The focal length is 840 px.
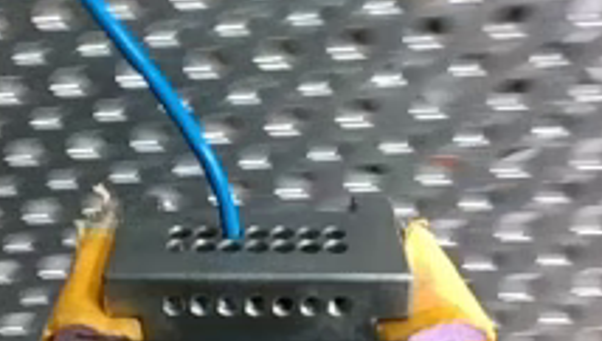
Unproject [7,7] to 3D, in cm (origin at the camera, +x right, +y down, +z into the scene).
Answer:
(-8.2, -4.6, 23.0)

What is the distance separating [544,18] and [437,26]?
0.026 meters

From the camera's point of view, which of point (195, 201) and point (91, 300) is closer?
point (91, 300)

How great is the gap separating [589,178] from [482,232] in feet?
0.106

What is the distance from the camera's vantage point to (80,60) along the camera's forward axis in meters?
0.235

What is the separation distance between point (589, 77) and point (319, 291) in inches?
5.45

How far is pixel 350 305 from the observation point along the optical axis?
4.56 inches

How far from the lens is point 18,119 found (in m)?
0.246

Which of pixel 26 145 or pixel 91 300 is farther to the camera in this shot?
pixel 26 145

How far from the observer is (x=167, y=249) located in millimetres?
119

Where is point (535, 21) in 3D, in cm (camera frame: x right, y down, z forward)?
(6.0, -3.8, 21.9)

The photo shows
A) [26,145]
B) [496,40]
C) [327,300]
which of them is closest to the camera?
[327,300]

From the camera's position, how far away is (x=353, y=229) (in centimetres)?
12.3

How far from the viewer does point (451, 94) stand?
9.05 inches

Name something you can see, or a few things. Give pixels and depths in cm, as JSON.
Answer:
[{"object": "grey connector", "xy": [257, 266], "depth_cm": 11.5}]

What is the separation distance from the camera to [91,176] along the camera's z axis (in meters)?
0.251

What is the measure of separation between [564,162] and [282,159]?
77 millimetres

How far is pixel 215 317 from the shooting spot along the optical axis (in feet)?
0.379
